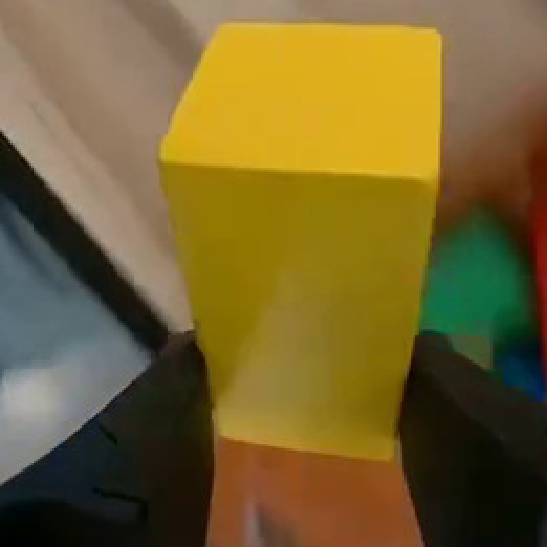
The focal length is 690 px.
Is the green block at (478, 302) more or less of a hazard to an arm working on the right side of the view than to one on the left?
more
Reading the photo row by row from the top, which of the yellow block at (302, 141) or the green block at (478, 302) would you reach first?
the yellow block
The gripper is over the green block at (478, 302) and must go to the yellow block at (302, 141). Which way across the image should it move, left or right?
left
If a ripple spread out evenly in all directions from the camera, which object would it pass first, the yellow block at (302, 141) or the green block at (478, 302)?
the yellow block
